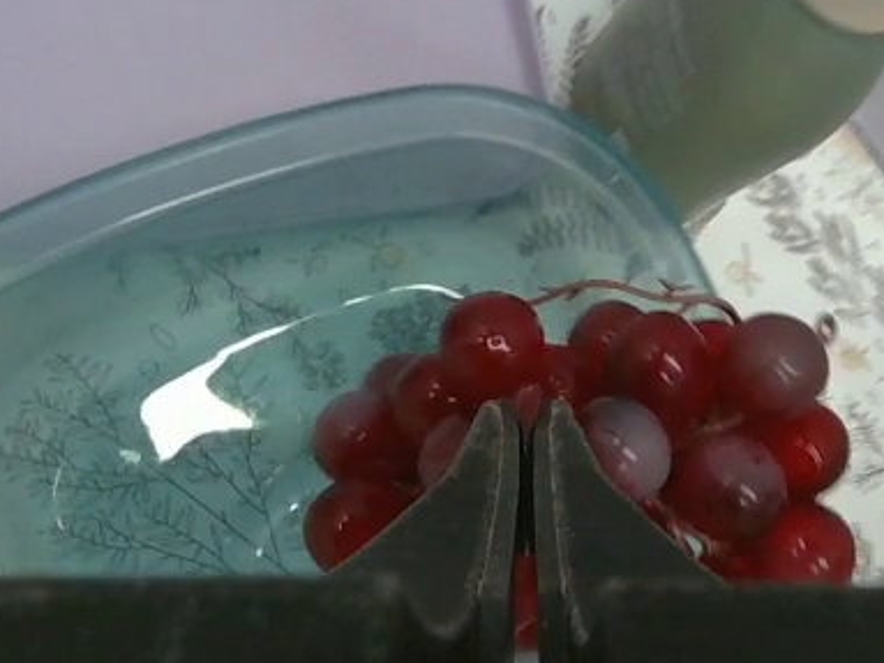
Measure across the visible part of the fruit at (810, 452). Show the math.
True span ≈ 1.5 cm
Edges: (785, 414), (831, 483)
Span in pixels = sqrt((831 - 785)^2 + (483 - 414)^2) = 83 px
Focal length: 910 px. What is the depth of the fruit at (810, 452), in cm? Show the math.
Depth = focal length * true span / span in pixels = 910 * 1.5 / 83 = 16.4 cm
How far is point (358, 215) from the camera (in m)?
0.318
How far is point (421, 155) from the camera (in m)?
0.276
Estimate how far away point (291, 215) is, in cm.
29.3
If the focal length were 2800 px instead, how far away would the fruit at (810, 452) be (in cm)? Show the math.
Depth = focal length * true span / span in pixels = 2800 * 1.5 / 83 = 50.6 cm
